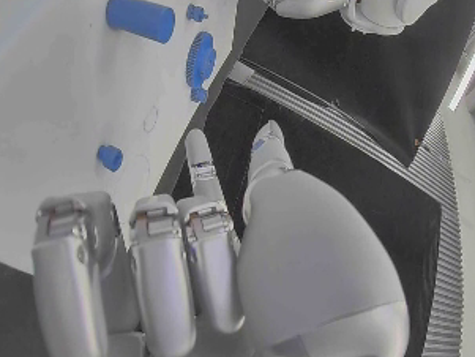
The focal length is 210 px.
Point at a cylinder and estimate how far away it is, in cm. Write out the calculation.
Pixel: (150, 21)
Endpoints: (135, 33), (145, 1)
Span in the image = sqrt((145 - 135)**2 + (33 - 1)**2) = 34 px
Actual span ~ 1.5 cm
Depth = focal length * actual span / span in the image = 210 * 1.5 / 34 = 9.3 cm
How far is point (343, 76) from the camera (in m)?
1.102
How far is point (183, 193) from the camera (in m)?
0.780
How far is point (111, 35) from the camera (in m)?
0.100
